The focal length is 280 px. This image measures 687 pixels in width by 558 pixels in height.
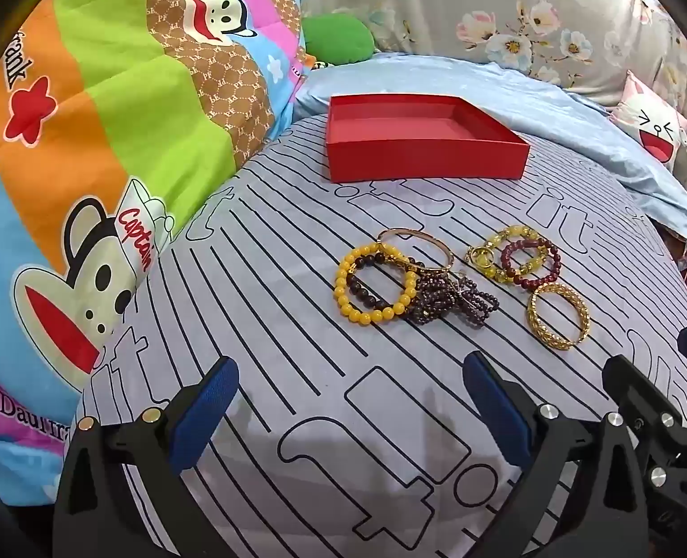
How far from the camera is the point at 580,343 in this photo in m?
0.145

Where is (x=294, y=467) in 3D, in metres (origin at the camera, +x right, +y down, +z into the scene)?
(-0.026, 0.102, 0.121)

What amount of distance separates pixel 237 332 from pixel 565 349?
0.770 feet

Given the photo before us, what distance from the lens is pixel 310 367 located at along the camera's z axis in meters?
0.162

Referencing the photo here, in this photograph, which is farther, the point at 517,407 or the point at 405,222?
the point at 405,222

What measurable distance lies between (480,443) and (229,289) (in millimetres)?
205

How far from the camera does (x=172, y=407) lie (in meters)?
0.073

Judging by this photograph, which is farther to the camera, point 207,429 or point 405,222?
point 405,222

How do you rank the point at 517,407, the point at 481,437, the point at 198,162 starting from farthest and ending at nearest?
the point at 198,162
the point at 481,437
the point at 517,407

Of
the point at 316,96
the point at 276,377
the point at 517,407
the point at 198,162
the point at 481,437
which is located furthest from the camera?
the point at 316,96

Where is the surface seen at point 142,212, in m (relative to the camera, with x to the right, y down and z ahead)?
(-0.223, -0.073, 0.240)

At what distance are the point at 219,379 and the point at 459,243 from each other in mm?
204

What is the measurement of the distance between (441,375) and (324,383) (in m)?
0.070

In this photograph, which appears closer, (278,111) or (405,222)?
(405,222)

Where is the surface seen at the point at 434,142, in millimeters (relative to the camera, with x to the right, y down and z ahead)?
(96, -144, 253)

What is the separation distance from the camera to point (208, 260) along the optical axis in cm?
22.8

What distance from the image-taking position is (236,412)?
143 mm

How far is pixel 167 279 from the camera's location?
217 mm

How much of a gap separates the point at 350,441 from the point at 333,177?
251 mm

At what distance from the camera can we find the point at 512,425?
67 millimetres

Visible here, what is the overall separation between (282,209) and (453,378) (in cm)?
21.8

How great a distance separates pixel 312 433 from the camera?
0.134 meters

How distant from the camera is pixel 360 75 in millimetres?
593
